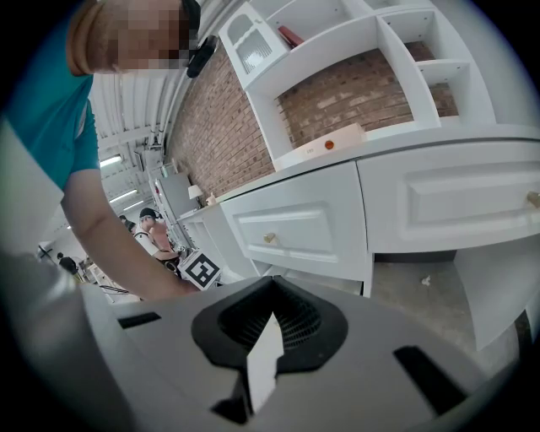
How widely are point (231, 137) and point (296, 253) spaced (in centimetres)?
129.0

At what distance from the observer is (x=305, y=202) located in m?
0.213

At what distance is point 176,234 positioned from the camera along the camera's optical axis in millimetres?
2198

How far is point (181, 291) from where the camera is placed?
0.212 metres

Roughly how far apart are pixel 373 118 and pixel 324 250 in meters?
0.758

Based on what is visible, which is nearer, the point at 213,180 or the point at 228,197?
the point at 228,197

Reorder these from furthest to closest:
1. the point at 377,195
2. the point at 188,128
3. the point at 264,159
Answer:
the point at 188,128 > the point at 264,159 > the point at 377,195

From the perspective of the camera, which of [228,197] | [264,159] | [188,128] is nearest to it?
[228,197]

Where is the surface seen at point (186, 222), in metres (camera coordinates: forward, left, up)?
(1.305, 1.013, -0.055)

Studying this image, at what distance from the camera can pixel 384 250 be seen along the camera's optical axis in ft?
0.519

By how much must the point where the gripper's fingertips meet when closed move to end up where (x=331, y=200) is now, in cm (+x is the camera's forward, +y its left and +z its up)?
(7.7, -9.3, 7.9)

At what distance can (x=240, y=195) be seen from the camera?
31.6 cm

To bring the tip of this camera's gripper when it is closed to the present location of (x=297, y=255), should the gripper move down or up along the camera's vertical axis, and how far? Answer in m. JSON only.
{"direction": "down", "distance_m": 0.035}

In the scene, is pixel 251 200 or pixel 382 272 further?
pixel 382 272

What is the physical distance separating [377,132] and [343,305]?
75.9 centimetres

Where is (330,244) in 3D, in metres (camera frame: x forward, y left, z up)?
(0.218, -0.102, -0.049)

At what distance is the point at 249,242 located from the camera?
39.5 cm

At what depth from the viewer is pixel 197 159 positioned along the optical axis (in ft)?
5.514

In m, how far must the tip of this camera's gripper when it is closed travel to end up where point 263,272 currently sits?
0.440

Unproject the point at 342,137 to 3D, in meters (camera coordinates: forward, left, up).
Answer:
(0.286, -0.182, 0.214)

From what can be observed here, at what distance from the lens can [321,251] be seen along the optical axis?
24.0 centimetres

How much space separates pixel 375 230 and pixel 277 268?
0.441m

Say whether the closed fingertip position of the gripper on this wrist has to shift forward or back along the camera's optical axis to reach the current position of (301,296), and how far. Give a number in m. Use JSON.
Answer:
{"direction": "back", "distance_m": 0.037}

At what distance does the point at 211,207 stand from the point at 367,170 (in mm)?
975

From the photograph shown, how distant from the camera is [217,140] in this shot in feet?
4.063

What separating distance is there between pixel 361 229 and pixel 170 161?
3879mm

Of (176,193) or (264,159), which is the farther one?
(176,193)
